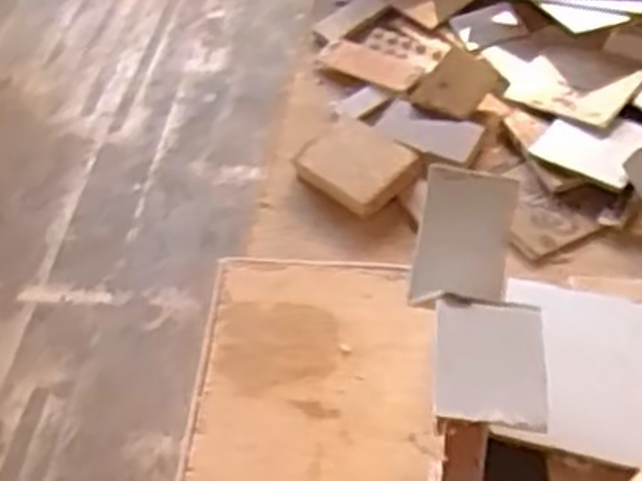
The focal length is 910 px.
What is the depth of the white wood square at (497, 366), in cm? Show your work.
Edges: (492, 304), (492, 427)
Actual size ~ 5.0 cm
Apparent size = 427 - 304 = 123 px
Depth = focal length * actual size / apparent size = 910 * 5.0 / 123 = 37.0 cm
